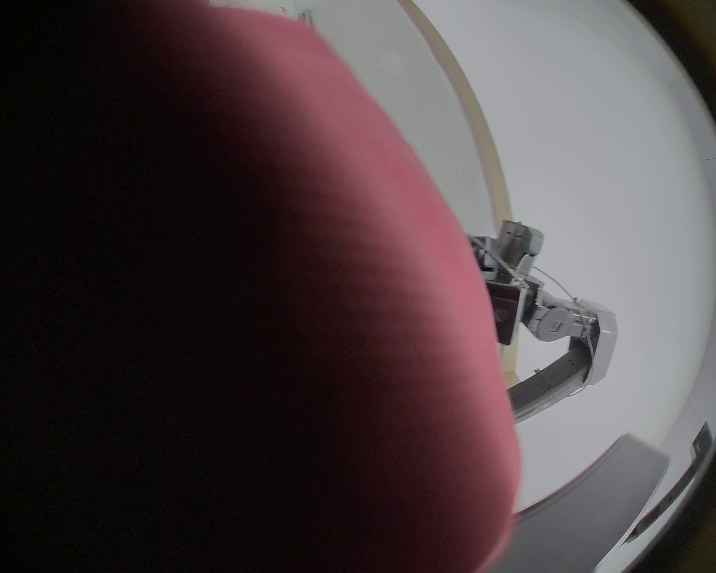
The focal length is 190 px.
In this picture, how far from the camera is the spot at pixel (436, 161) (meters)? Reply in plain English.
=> Seen from the camera, the spot at pixel (436, 161) lies at a depth of 0.330 m.
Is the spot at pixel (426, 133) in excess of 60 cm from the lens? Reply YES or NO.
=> NO
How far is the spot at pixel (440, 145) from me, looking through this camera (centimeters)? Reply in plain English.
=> The estimated depth of the spot at pixel (440, 145) from the camera is 31.9 cm.
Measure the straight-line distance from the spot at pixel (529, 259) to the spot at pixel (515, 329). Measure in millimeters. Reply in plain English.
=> Going straight from the spot at pixel (529, 259) to the spot at pixel (515, 329) covers 95 mm.
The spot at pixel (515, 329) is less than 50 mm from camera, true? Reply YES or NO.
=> NO
